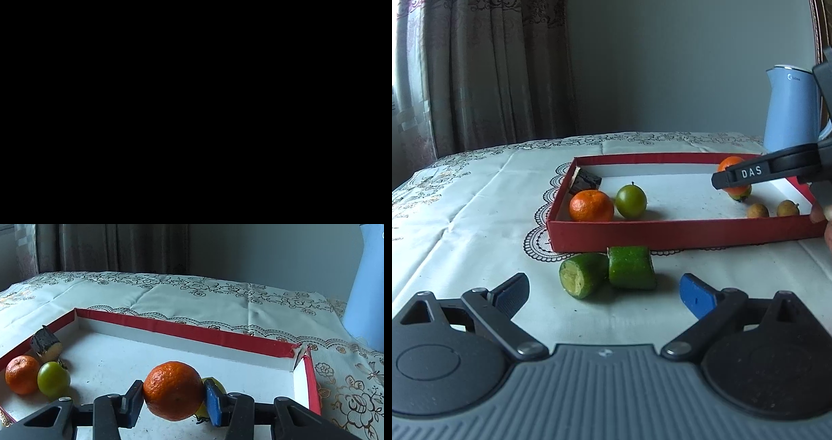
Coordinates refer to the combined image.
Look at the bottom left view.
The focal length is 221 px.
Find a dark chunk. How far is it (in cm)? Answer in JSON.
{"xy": [46, 344], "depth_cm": 22.3}
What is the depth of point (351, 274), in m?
0.730
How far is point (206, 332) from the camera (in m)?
0.251
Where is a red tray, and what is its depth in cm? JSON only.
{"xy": [184, 326], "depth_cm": 25.9}
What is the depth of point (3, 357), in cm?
19.9
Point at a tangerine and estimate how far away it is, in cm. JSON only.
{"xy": [174, 391], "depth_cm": 11.8}
